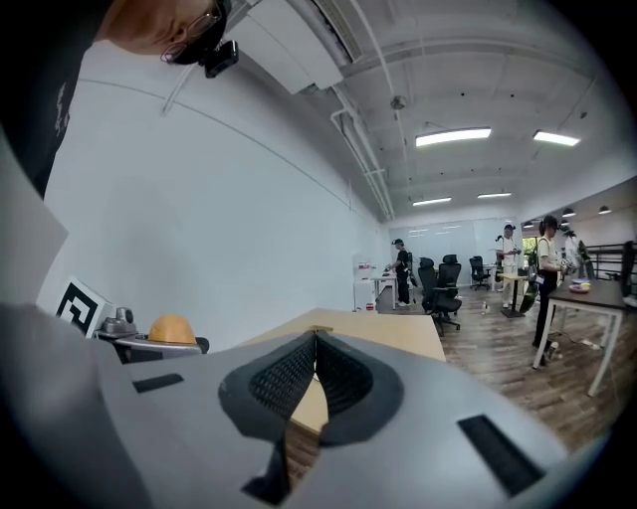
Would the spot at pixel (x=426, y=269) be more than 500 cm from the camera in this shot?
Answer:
No
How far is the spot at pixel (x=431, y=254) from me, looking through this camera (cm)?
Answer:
422.0 cm, roughly.
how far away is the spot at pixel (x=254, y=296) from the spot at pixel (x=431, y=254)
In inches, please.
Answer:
It comes to 207.7 in.
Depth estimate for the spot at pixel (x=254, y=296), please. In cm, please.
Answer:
The spot at pixel (x=254, y=296) sits about 85.2 cm away.
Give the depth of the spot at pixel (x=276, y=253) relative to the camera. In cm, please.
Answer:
It's 102.6 cm away.
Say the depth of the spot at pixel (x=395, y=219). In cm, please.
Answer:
Close to 477.0 cm.
